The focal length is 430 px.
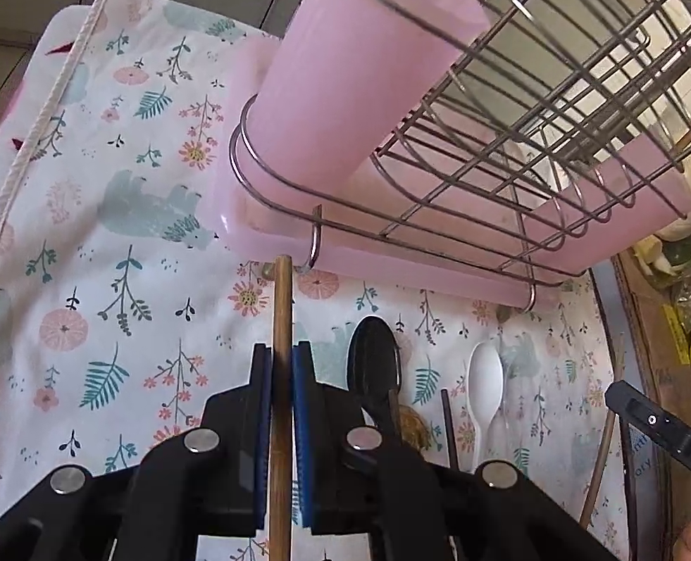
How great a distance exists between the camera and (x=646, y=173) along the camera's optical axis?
0.694ft

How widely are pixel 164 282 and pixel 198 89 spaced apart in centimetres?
14.3

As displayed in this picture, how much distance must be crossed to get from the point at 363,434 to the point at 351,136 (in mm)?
123

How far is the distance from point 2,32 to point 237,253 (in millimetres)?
1030

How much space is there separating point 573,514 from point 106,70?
18.99 inches

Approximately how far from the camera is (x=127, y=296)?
7.48 inches

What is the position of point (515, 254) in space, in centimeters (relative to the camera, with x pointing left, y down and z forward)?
(-12.2, -1.7, 29.2)

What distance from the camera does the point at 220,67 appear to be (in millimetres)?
278

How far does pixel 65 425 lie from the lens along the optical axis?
153 mm

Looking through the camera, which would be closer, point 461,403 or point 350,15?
point 350,15

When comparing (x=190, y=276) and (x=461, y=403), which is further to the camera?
(x=461, y=403)

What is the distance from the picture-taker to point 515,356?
31.7cm

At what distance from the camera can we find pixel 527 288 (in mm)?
297

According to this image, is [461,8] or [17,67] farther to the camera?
[17,67]

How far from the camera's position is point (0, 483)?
0.125 metres

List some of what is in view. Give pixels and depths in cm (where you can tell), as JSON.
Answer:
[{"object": "black spoon", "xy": [374, 369], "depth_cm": 23.3}, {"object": "floral cloth", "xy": [118, 278], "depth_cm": 19.2}, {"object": "wire dish rack", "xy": [555, 101]}, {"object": "tall pink cup", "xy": [357, 80], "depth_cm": 14.1}, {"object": "wooden chopstick", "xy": [280, 320], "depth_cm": 13.4}, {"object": "pink drip tray", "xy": [427, 255], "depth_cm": 25.7}]

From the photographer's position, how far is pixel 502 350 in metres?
0.313

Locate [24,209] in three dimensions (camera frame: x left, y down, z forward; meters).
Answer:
(0.151, -0.032, 0.163)
